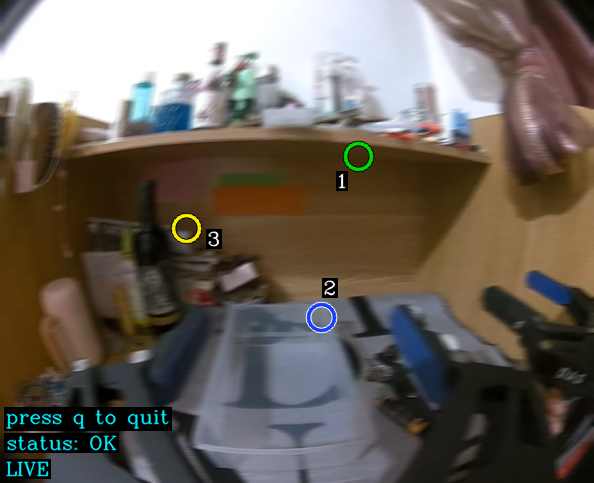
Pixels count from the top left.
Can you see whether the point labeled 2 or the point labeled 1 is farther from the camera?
point labeled 1
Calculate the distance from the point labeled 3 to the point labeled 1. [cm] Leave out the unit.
40.7
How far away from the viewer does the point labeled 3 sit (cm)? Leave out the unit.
50.5
